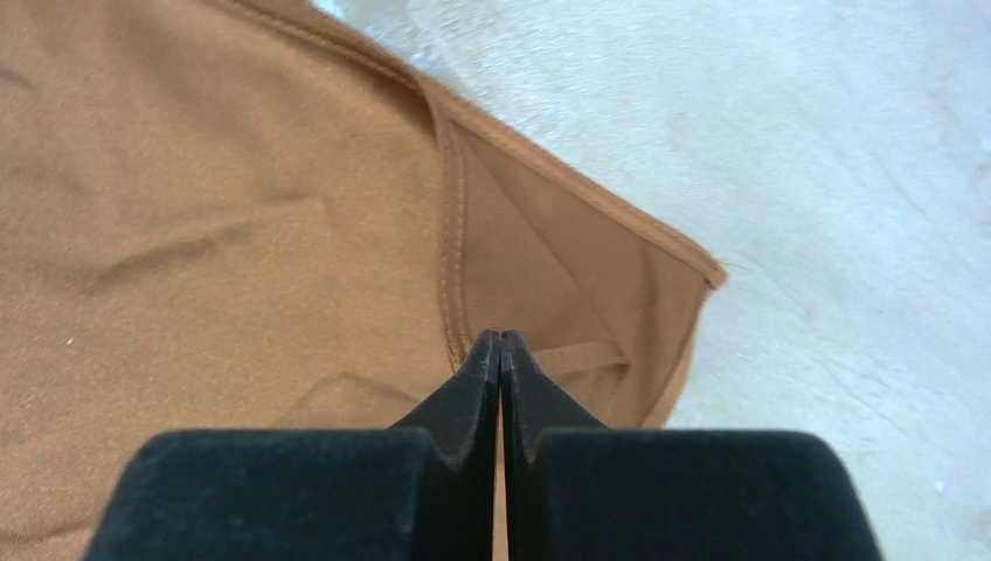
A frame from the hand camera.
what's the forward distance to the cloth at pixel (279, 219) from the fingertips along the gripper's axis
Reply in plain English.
Counting only the direction the gripper points, the cloth at pixel (279, 219) is ahead of the jaw tips by 3.3 centimetres.
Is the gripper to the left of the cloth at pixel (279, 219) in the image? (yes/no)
No.
